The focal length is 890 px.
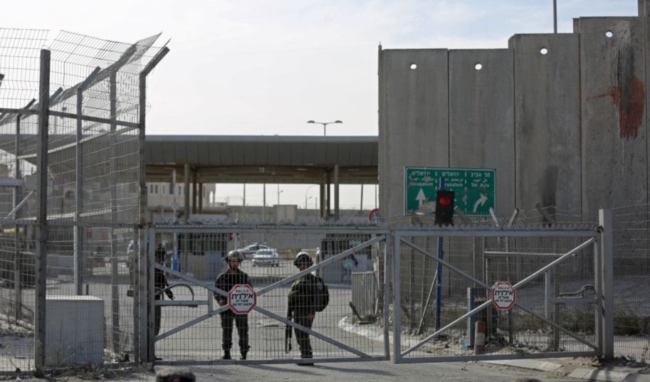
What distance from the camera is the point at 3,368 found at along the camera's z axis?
33.6 feet

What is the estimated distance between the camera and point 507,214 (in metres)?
21.2

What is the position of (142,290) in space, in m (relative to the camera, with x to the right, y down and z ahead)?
(-2.27, 1.24, 11.06)

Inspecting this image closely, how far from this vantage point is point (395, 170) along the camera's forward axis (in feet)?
70.6

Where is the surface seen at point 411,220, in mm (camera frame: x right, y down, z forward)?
(1653, 569, 16875)

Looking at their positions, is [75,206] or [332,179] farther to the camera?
[332,179]

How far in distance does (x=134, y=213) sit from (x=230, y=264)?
153 cm

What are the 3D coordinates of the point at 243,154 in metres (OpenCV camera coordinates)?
(-3.91, -1.75, 42.75)

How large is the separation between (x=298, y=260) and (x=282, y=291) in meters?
0.72

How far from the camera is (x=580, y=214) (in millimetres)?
21125

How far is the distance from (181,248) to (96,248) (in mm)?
1132

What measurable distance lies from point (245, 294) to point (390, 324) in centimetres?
672

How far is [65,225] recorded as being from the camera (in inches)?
400

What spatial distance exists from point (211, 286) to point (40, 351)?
2.18 metres

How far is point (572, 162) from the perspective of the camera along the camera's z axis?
21297 millimetres

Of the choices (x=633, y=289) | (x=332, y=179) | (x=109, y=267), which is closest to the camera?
(x=109, y=267)

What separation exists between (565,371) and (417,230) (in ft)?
9.50

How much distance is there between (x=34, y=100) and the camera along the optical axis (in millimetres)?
10758

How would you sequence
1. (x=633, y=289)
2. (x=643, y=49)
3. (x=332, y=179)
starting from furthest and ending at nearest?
1. (x=332, y=179)
2. (x=643, y=49)
3. (x=633, y=289)

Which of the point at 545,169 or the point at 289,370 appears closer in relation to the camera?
the point at 289,370

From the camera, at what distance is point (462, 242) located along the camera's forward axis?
20109 mm

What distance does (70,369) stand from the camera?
10328mm

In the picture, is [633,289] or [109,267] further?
[633,289]
